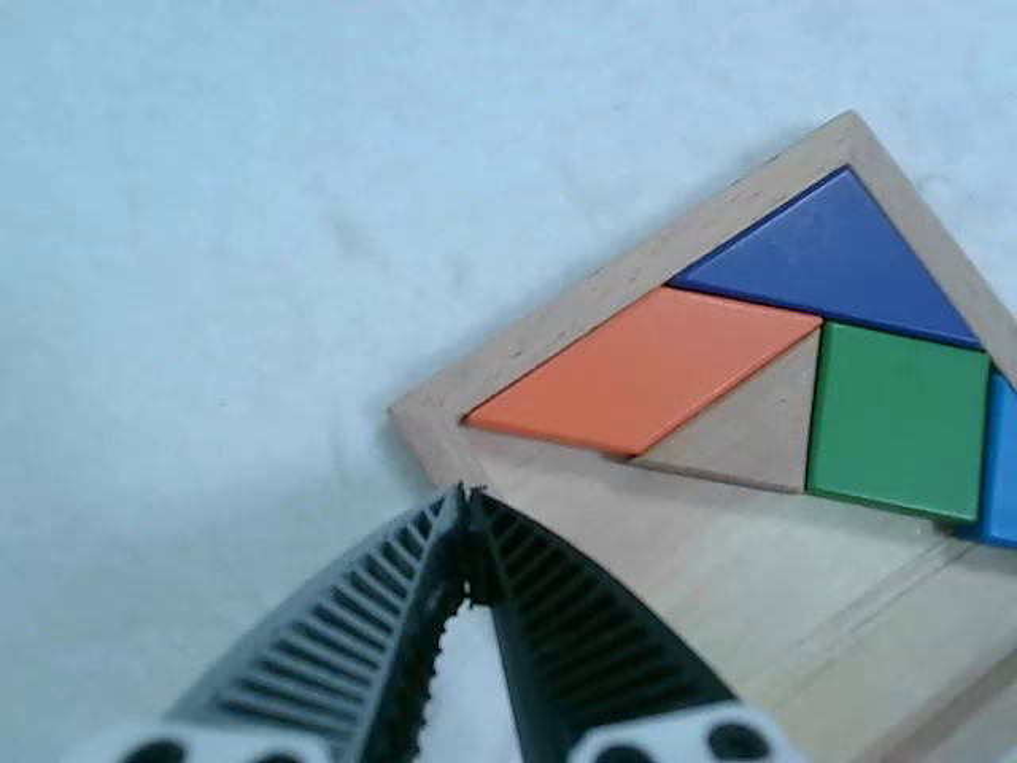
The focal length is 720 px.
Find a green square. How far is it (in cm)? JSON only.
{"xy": [898, 417], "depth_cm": 14.3}
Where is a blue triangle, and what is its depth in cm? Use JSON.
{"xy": [828, 255], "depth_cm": 14.9}
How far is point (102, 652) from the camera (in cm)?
13.6
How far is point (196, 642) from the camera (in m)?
0.14
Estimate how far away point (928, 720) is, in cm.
14.2
